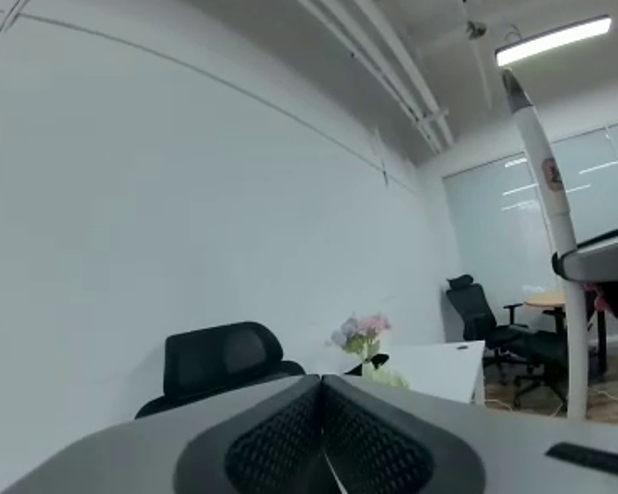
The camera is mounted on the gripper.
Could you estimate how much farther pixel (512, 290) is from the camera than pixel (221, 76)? ~4.9 feet
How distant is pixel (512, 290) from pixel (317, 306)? ~8.9 feet
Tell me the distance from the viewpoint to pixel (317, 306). ~3.7 feet
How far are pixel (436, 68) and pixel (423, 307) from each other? ~9.2 feet
